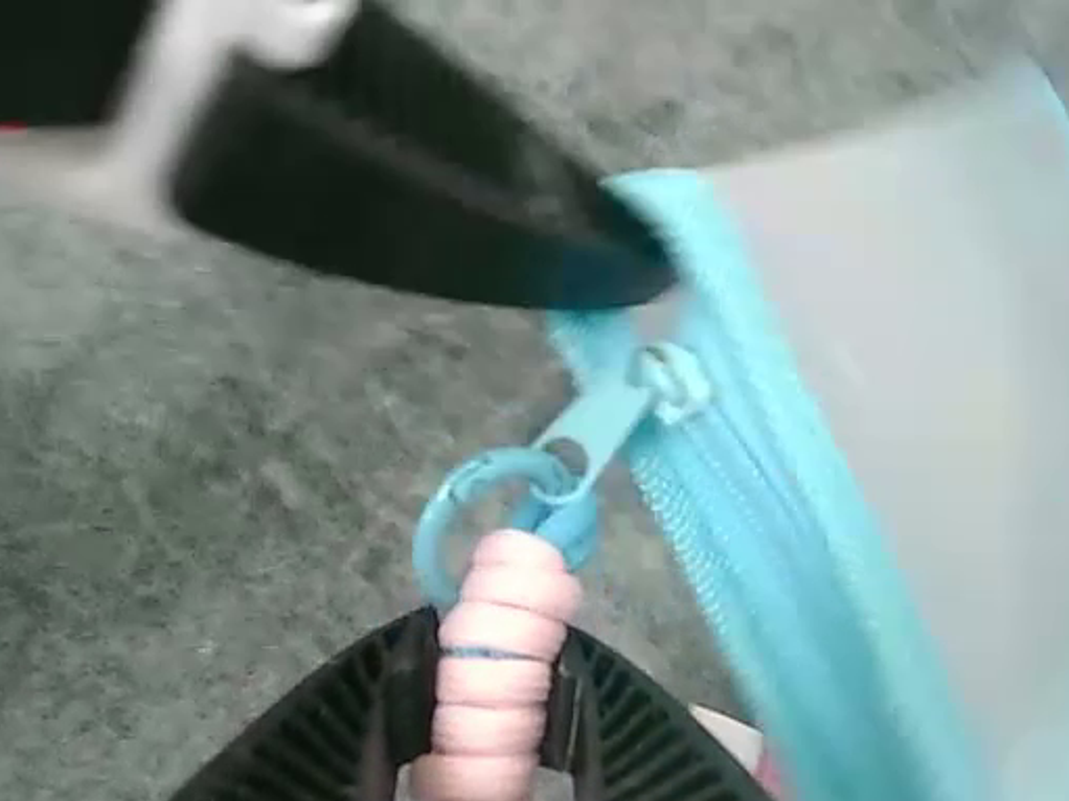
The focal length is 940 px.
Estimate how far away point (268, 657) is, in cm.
22.6
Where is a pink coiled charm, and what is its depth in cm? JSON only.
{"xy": [486, 682], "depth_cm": 12.4}
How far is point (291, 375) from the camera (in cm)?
23.7
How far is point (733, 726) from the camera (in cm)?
23.7
